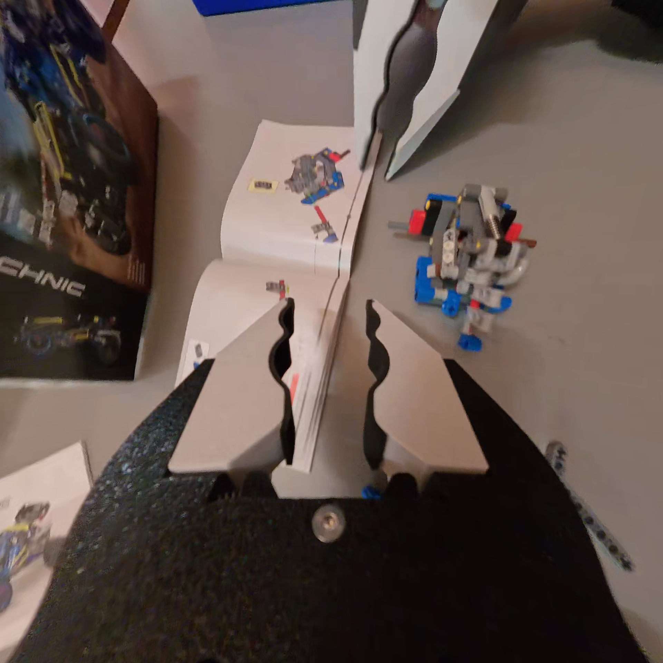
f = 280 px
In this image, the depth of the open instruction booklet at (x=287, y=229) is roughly 20 cm.
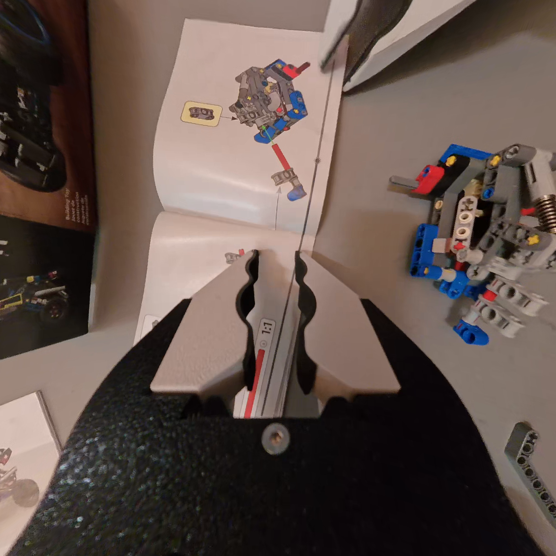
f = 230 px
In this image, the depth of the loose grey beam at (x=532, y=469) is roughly 14 cm.
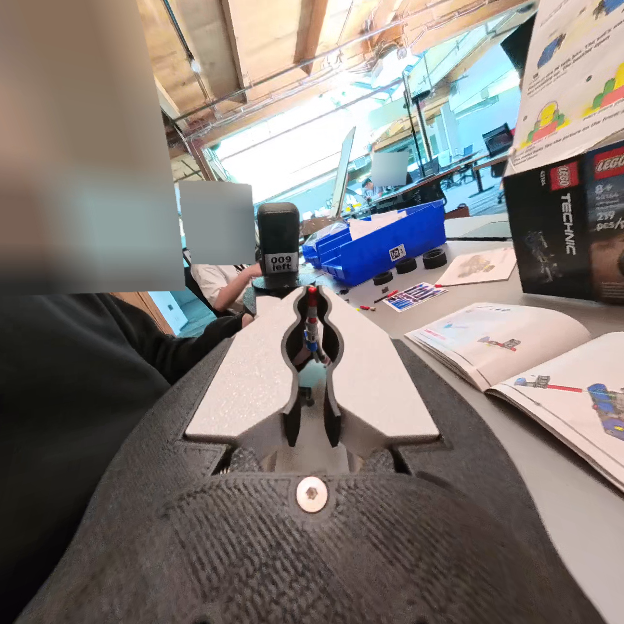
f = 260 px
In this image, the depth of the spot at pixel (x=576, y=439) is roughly 15 cm.
